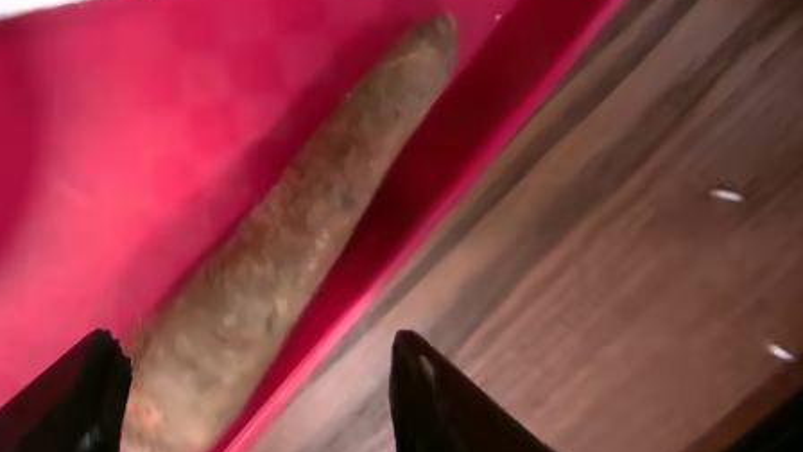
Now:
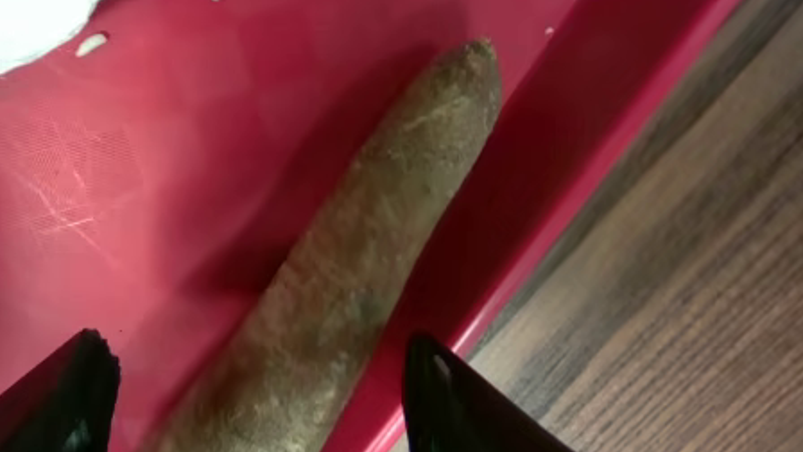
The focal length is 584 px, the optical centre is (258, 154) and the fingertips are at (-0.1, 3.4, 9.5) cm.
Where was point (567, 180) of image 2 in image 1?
[500, 119]
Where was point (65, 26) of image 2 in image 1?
out of view
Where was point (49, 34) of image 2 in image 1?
out of view
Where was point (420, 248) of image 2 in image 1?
[390, 161]
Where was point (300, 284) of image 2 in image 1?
[298, 179]
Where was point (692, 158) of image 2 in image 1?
[596, 130]
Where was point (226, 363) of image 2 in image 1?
[235, 238]
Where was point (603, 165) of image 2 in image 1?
[526, 110]
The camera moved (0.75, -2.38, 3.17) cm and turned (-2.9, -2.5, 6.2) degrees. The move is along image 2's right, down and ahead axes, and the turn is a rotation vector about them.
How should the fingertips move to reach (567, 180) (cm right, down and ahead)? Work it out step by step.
Match in image 1: (500, 119)
Lens distortion: small
Corrected for the turn = (500, 119) rotated by (2.9, 2.5, -6.2) degrees = (525, 60)
Shift in y = 60 - 180 = -120 px
Pixels from centre = 60 - 154 = -94 px
Depth = (focal length · move down - pixels from centre · move ahead) / shift = (584 · (-2.38) - (-94) · 3.17) / (-120) = (-1389.92 - (-297.98)) / (-120) = -1091.94 / (-120) = 9.1 cm
Right of the camera = (x - centre x) · depth / focal length = (567 - 258) · 9.1 / 584 = 4.8 cm
Down from the camera = (y - centre y) · depth / focal length = (180 - 154) · 9.1 / 584 = 0.4 cm
Offset = (right, down, depth) - fingertips = (4.8, 0.4, 9.1) - (-0.1, 3.4, 9.5) = (4.9, -3.0, -0.4) cm
Would the fingertips close on that exact spot? no
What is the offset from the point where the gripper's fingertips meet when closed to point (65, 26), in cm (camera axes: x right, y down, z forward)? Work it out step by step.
Match in image 1: out of view, so can't triangulate
Estimated depth ≈ 9.1 cm
Right of the camera = (x - centre x) · depth / focal length = (65 - 258) · 9.1 / 584 = -3.0 cm
Down from the camera = (y - centre y) · depth / focal length = (26 - 154) · 9.1 / 584 = -2.0 cm
Offset = (right, down, depth) - fingertips = (-3.0, -2.0, 9.1) - (-0.1, 3.4, 9.5) = (-2.9, -5.4, -0.4) cm
Would the fingertips close on that exact spot? no
